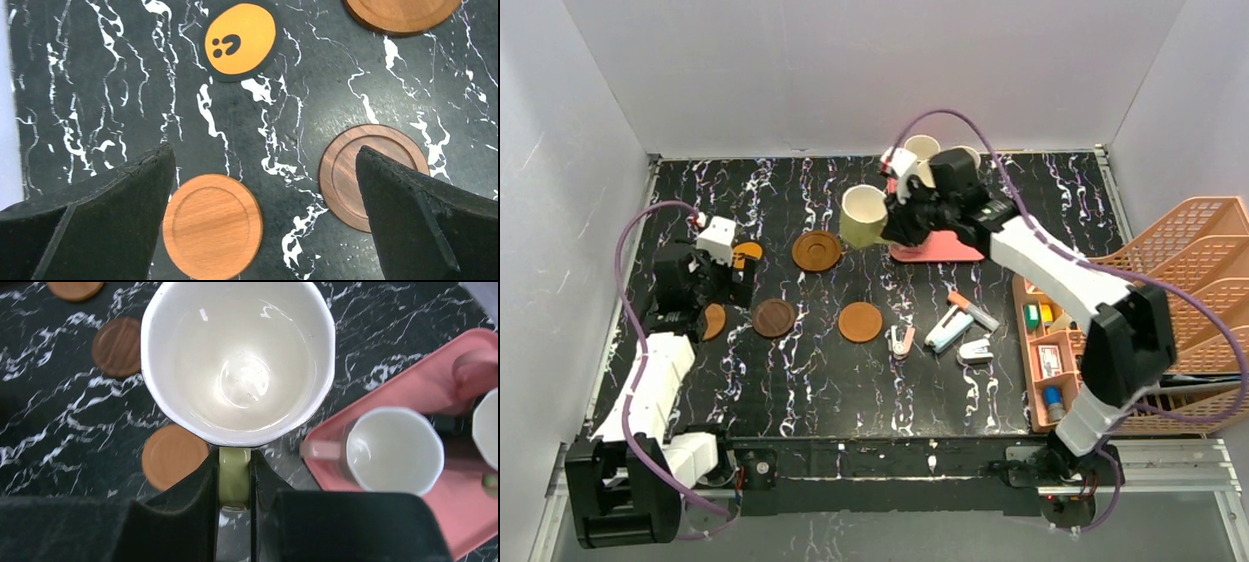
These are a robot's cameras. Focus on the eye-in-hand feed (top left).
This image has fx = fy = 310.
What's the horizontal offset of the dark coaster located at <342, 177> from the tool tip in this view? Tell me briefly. 2.5 inches right, approximately.
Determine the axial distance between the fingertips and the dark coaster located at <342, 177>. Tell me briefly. Something like 1.6 inches.
